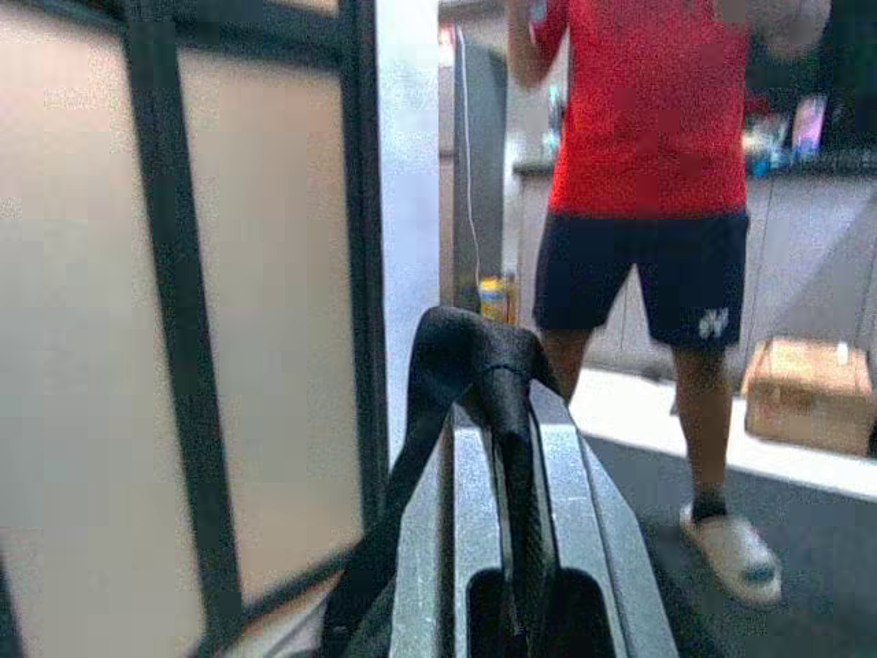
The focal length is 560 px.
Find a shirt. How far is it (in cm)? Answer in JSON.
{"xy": [652, 124], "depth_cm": 94.8}
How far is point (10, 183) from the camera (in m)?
0.613
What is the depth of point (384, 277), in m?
1.042
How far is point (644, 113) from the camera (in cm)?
94.8
